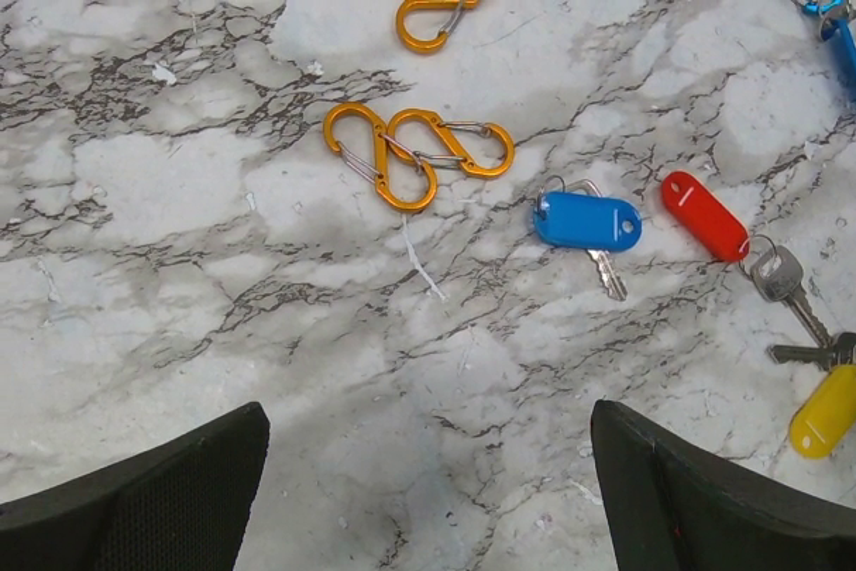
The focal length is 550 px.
how far left-right is the orange clip @ [377, 175] relative to the hand
left by 2.2 centimetres
Looking at the gripper, is the red-tagged key @ [691, 200] off to its left or its right?
right
What direction, left or right, puts the gripper in line with the yellow-tagged key @ [841, 398]?
right
Right or left: which way to slide the gripper toward the glossy blue-tagged key @ [569, 219]?
right
Suppose you drive the end effector forward by 15 centimetres. Would you still come up short of the red-tagged key @ [691, 200]? Yes or no?
no
